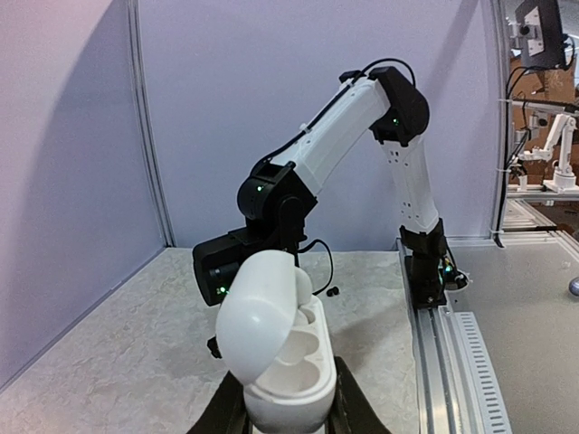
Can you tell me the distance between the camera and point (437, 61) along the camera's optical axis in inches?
24.89

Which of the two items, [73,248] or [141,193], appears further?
[141,193]

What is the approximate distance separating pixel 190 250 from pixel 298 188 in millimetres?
661

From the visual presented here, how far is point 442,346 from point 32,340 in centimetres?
81.2

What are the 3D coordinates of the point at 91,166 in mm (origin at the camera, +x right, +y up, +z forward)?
(-509, 119, 685)

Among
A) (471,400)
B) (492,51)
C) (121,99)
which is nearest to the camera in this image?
(471,400)

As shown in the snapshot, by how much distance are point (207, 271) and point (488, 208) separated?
75.9 centimetres

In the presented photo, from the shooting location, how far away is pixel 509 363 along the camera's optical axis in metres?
0.355

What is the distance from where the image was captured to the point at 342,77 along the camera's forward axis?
41.7 cm

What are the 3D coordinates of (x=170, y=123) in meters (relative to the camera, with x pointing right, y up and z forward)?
(-0.355, 0.271, 0.864)

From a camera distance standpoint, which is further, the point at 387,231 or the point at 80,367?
the point at 387,231

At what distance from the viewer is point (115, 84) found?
0.745 m

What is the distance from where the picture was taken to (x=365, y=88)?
1.196 feet

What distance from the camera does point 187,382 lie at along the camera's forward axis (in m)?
0.425

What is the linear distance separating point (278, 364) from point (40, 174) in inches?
28.43

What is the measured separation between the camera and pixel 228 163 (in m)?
0.860

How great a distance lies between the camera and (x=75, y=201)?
2.072 ft

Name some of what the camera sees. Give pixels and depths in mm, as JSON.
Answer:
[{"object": "case", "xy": [285, 363], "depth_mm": 74}]
